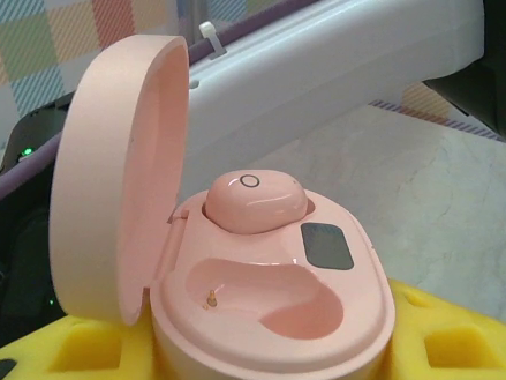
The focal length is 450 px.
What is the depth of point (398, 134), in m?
0.736
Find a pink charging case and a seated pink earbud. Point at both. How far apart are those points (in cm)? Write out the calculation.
Pink charging case: pixel (264, 292), depth ≈ 7.5 cm
Seated pink earbud: pixel (248, 202), depth ≈ 8.8 cm
Gap in the image plane ≈ 1.4 cm
Depth gap = 8.8 - 7.5 = 1.3 cm
Distance = √(gap in the image plane² + depth gap²) = √(1.4² + 1.3²) = 1.9 cm
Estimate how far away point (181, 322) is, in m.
0.063
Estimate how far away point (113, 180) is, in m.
0.052
